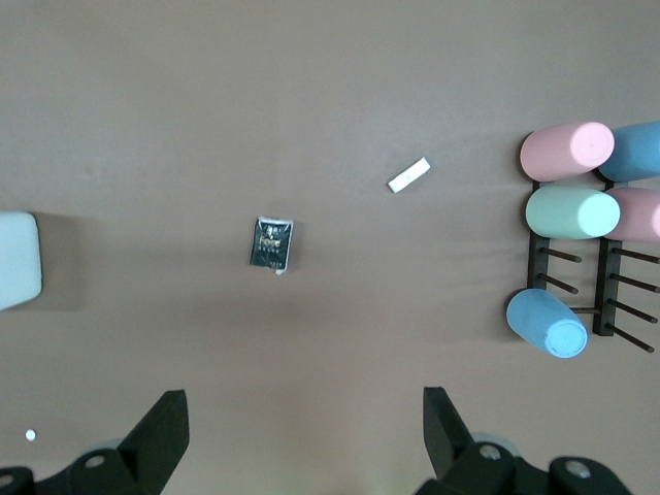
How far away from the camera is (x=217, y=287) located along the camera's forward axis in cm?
64.7

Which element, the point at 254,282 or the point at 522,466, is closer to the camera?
the point at 522,466

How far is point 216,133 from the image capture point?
60.9cm

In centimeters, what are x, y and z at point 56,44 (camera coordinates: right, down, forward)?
(-41.5, -30.7, 59.4)

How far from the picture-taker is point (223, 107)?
1.972 feet

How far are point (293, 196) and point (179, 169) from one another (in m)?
0.181

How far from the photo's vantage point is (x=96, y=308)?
0.664 metres

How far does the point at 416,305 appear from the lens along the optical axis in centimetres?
63.9

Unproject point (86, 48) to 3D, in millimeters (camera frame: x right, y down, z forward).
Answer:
(-370, -301, 593)

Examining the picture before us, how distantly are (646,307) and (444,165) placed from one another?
0.391 meters

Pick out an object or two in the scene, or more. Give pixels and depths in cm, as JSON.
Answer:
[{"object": "dark snack wrapper", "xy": [272, 244], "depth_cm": 59.9}, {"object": "black rack", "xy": [605, 289], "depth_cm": 59.8}]

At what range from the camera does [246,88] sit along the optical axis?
59.5cm

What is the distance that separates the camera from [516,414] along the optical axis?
2.165ft

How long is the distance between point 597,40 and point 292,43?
440 mm

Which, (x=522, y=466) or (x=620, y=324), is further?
(x=620, y=324)

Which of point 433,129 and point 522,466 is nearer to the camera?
point 522,466

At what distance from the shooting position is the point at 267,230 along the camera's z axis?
1.955ft

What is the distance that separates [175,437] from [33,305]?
0.694 metres
